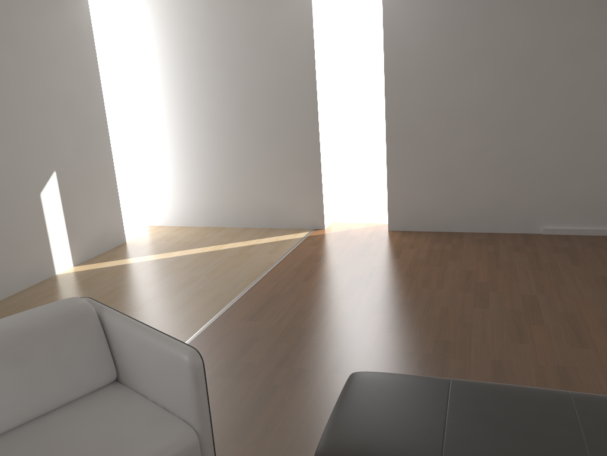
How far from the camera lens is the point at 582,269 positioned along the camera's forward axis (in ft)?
13.6

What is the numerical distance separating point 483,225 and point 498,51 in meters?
1.65

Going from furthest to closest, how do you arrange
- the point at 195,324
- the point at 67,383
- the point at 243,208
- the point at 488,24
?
1. the point at 243,208
2. the point at 488,24
3. the point at 195,324
4. the point at 67,383

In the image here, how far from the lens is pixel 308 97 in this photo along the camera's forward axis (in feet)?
18.0

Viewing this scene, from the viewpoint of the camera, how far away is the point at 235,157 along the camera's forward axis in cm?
593

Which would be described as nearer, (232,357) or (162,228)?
(232,357)

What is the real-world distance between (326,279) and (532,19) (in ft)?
9.70

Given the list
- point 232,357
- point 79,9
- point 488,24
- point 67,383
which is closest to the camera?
point 67,383

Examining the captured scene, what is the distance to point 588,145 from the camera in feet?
15.7

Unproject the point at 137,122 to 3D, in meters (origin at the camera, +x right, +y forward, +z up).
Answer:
(-1.96, 6.21, 1.24)

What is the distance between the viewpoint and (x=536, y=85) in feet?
15.7

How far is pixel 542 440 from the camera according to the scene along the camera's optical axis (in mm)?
1717

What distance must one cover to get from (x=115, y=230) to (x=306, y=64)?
2686 millimetres

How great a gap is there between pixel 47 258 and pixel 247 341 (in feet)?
8.21

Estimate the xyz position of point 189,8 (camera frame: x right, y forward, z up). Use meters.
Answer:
(-1.22, 5.64, 2.36)

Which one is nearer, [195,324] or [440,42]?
[195,324]

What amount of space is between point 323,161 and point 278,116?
688mm

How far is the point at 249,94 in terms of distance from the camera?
5.69 meters

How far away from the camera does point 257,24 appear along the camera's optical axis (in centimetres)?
545

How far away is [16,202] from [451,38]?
4.15 m

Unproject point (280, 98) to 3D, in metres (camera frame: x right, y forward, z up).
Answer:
(-0.25, 5.59, 1.37)

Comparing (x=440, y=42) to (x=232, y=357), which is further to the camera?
(x=440, y=42)

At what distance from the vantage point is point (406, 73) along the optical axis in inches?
202
